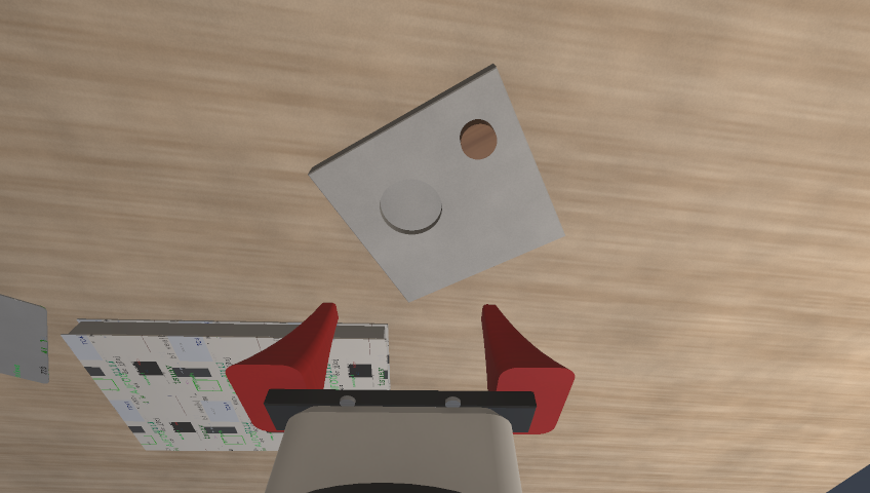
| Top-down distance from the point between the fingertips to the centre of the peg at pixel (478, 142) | 2.7 inches |
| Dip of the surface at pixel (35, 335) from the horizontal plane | 0° |
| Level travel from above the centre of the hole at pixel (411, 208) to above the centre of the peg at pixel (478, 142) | 1.9 inches |
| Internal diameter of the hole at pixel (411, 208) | 1.3 inches |
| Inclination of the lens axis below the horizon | 56° |
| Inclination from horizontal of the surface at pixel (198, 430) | 0° |
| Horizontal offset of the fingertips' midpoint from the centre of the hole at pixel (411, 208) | 1.0 inches |
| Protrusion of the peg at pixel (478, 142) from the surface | 0.3 inches |
